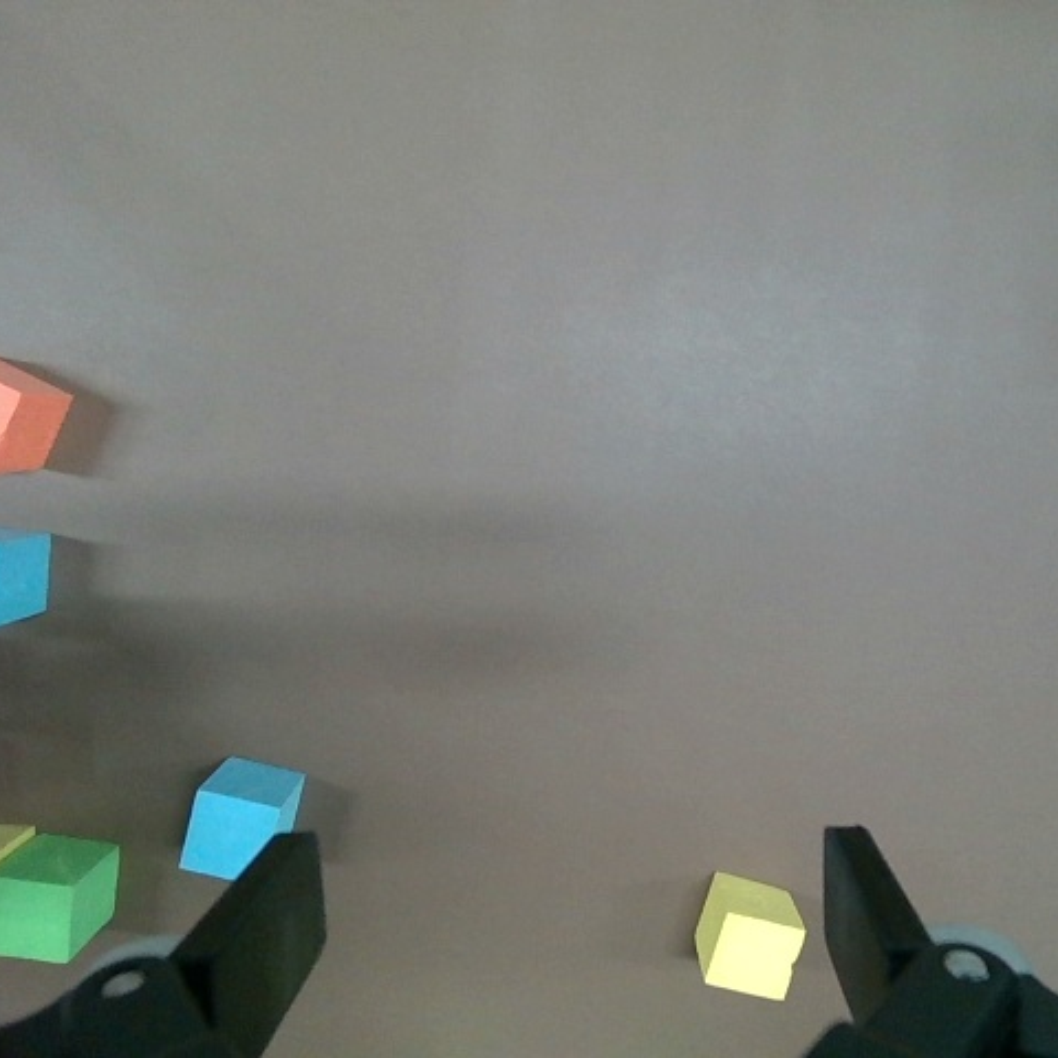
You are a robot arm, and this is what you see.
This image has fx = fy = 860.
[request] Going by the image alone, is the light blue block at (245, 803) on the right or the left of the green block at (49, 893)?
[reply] right
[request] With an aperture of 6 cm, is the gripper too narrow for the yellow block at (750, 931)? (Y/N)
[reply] Y
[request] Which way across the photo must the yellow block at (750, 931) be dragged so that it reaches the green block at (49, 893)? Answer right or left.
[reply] left
